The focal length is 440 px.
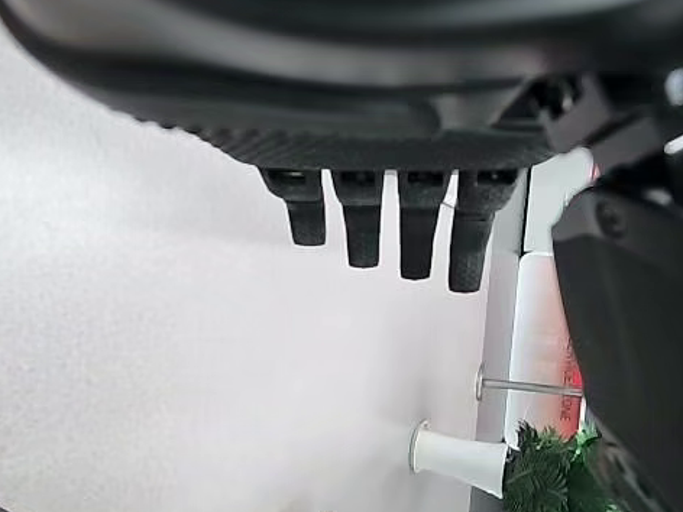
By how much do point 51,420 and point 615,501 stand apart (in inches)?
30.09

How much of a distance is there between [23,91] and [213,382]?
571mm

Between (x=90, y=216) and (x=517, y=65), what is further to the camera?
(x=90, y=216)

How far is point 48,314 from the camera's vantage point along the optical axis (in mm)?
660

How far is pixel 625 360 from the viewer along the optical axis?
6.6cm

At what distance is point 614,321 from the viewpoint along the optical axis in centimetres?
6.5

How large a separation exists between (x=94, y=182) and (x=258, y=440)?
2.154 feet

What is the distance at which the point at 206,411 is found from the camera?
35.68 inches

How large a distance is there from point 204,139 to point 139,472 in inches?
34.31

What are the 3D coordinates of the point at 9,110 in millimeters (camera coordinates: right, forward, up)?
(-421, 629, 182)

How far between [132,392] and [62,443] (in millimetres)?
124

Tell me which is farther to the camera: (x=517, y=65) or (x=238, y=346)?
(x=238, y=346)

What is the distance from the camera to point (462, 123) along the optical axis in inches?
2.41

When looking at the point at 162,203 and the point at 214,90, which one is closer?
the point at 214,90

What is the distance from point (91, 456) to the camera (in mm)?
704

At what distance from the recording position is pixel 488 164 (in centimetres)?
7.2

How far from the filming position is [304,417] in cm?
120.8

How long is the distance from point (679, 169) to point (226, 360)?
3.199 ft

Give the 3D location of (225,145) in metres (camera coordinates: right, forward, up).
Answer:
(-0.019, 0.077, 0.018)

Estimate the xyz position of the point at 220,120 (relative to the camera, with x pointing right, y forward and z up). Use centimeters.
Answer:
(-1.7, 6.7, 1.9)

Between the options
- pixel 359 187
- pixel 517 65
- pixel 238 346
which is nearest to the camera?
pixel 517 65

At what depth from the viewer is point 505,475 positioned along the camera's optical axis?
169.6 cm

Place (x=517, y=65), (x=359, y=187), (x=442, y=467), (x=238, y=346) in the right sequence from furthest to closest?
(x=442, y=467), (x=238, y=346), (x=359, y=187), (x=517, y=65)
